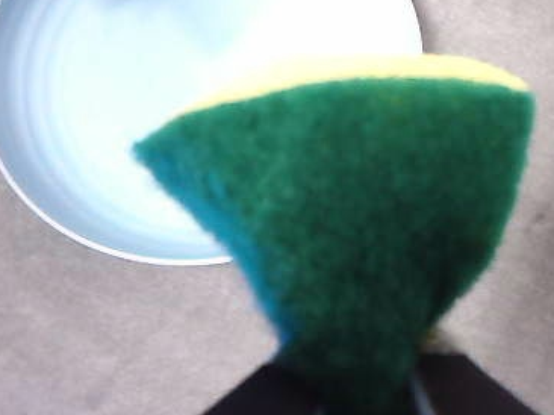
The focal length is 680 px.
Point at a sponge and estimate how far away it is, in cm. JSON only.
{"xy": [356, 180], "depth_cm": 8.8}
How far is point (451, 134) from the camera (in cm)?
9.1
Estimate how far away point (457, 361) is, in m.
0.10
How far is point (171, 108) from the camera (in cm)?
33.1
